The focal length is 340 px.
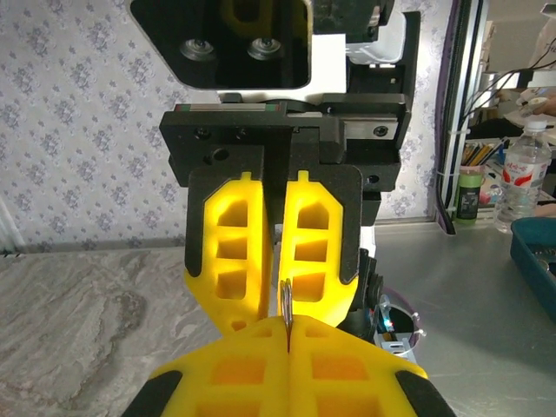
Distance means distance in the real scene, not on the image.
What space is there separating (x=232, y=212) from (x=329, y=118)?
0.049m

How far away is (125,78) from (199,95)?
0.477 ft

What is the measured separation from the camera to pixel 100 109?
686 millimetres

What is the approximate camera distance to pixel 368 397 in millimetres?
58

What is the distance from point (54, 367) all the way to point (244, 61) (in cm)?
57.5

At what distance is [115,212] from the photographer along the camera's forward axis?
0.798 m

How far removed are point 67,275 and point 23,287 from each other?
3.11 inches

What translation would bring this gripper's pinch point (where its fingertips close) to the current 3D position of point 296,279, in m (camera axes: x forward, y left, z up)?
(0.019, -0.003, 0.012)

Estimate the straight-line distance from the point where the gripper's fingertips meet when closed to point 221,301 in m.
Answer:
0.028

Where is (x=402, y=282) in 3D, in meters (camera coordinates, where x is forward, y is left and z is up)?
(0.593, -0.210, -0.129)

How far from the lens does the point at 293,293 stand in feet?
0.370

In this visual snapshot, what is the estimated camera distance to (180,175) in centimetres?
14.7

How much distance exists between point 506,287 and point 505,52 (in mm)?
423

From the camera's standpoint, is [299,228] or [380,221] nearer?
[299,228]

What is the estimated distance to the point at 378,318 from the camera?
19.02 inches

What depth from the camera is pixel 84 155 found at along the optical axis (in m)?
0.734

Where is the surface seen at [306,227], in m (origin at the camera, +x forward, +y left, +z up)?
(0.124, -0.009, -0.007)

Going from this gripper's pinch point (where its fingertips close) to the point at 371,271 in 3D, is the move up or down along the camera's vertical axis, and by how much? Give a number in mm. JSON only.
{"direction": "down", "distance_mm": 45}

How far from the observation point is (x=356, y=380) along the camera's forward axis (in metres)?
0.067

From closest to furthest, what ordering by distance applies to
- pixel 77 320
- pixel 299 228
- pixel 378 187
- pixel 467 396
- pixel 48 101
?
pixel 299 228 < pixel 378 187 < pixel 467 396 < pixel 77 320 < pixel 48 101

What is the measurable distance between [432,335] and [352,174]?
18.21 inches

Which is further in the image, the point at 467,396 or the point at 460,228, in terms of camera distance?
the point at 460,228

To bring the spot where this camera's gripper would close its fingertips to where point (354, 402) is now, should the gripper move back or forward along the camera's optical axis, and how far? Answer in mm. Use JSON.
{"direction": "back", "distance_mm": 35}

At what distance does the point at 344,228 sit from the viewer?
0.113m

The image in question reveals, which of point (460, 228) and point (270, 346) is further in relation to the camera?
point (460, 228)

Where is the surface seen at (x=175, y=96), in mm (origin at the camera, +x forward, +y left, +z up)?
(672, 212, 222)

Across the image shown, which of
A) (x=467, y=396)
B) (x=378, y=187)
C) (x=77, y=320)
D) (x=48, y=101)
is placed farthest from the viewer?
(x=48, y=101)
